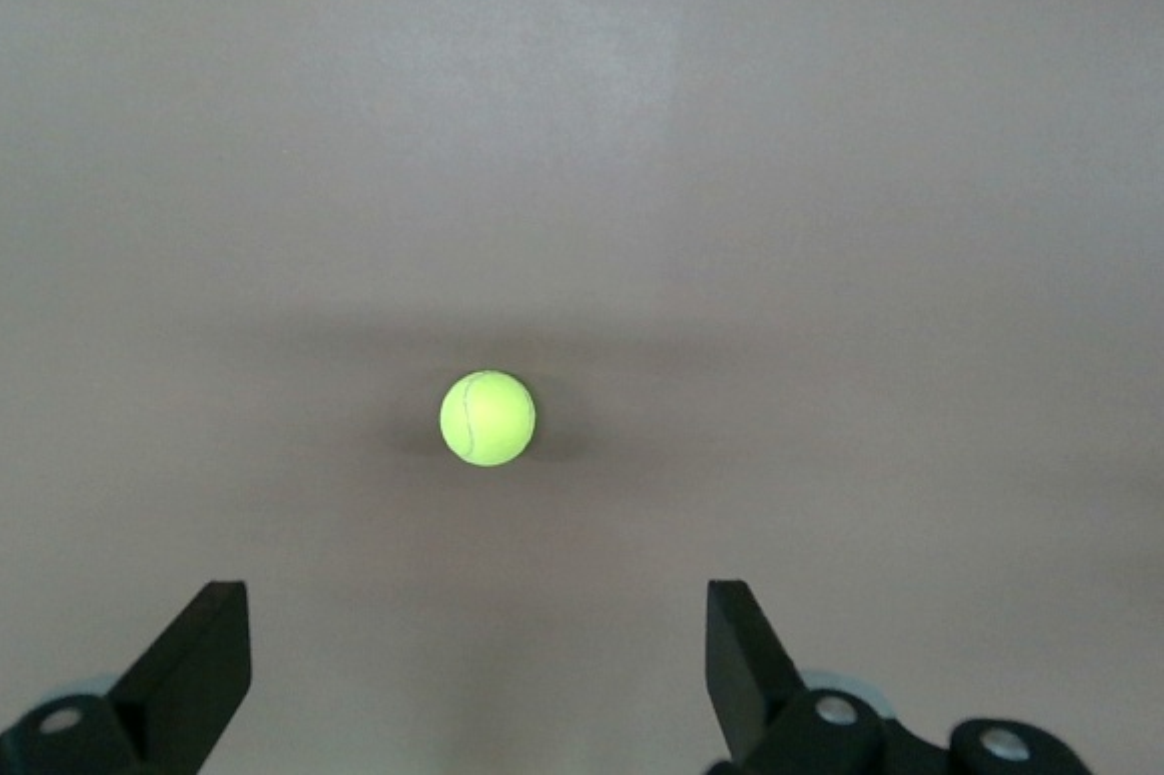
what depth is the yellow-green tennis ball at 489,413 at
Approx. 499 mm

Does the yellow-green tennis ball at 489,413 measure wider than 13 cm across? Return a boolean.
False

